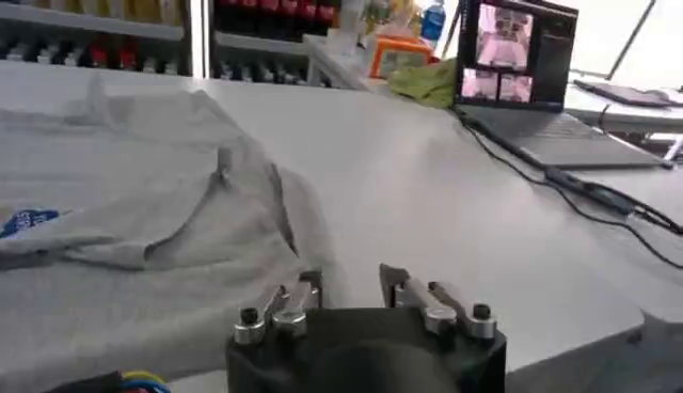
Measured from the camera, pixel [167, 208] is 30.5 cm away.
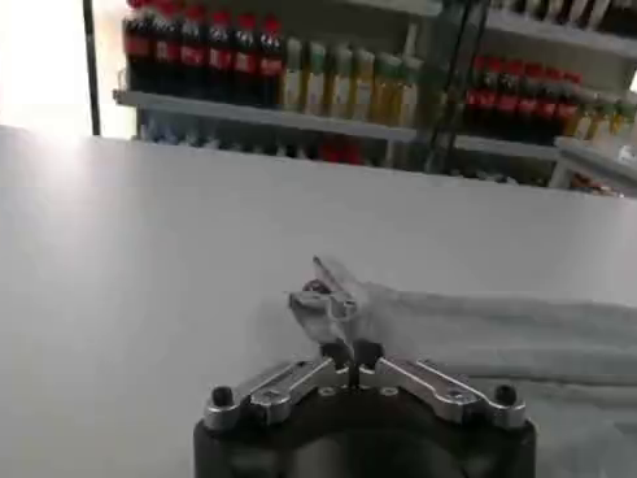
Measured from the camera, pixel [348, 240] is 37.2 cm away.
